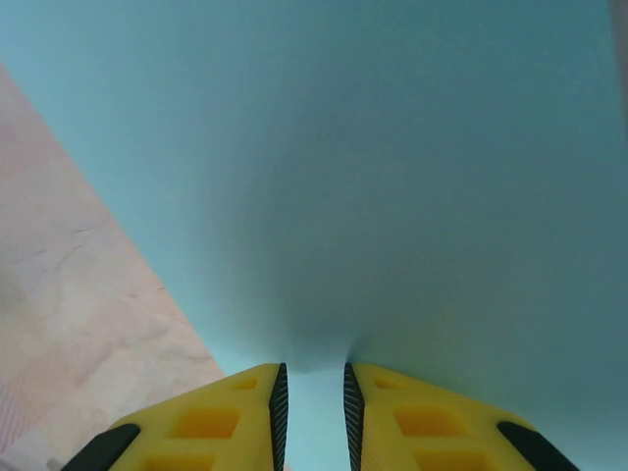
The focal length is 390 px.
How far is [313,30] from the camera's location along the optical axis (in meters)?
0.059

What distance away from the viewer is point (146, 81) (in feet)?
0.252

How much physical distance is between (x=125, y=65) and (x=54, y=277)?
0.327ft

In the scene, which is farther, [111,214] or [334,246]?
[111,214]

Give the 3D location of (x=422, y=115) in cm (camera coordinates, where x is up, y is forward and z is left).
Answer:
(1.8, 5.8, -1.7)

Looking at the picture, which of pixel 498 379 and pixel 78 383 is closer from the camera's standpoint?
pixel 498 379

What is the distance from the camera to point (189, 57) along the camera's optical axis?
2.75 inches

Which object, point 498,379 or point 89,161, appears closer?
point 498,379

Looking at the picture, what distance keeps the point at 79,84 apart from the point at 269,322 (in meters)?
0.071

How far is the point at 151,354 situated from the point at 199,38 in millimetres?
111

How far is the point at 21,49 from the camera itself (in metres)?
0.089

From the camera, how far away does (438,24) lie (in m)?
0.051

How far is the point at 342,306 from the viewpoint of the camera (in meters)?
0.084

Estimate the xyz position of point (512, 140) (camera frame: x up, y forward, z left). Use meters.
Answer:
(0.014, 0.054, -0.029)

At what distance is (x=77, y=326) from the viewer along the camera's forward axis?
6.09 inches

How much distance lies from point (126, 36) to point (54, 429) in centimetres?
27.9

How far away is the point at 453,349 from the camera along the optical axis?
77 millimetres
